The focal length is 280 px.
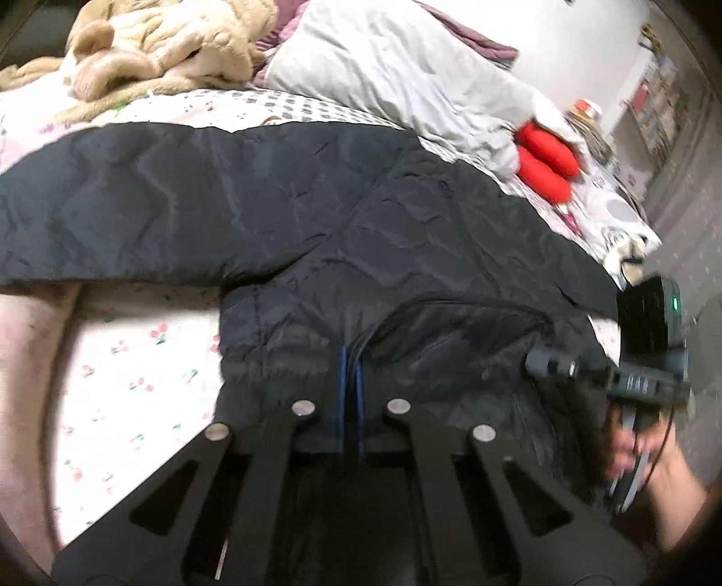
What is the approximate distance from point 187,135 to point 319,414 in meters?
0.27

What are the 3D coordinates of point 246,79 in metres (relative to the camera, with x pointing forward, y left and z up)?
(0.382, 0.206, 0.412)

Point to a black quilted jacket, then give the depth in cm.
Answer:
[316, 203], 25.4 cm

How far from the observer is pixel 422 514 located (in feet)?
0.15

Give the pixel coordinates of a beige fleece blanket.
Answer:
(172, 50)

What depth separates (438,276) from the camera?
273mm

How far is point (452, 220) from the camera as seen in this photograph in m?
0.36

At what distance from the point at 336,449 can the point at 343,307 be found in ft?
0.47

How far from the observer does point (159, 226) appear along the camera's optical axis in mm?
148

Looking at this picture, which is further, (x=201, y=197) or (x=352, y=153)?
(x=352, y=153)

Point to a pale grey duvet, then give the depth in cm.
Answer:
(384,59), 50.5 cm

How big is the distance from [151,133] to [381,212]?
0.25 metres

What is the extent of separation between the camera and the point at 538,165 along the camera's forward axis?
30.02 inches

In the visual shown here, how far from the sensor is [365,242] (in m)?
0.26

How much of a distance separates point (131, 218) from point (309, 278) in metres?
0.14

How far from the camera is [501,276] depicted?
1.062ft

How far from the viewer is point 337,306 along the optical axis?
20.8 centimetres

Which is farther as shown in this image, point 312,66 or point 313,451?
point 312,66

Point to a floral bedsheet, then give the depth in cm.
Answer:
[136, 361], 14.7 cm

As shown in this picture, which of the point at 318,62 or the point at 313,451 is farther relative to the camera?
the point at 318,62

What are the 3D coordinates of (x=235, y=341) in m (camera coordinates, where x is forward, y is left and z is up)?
(0.165, 0.076, -0.030)
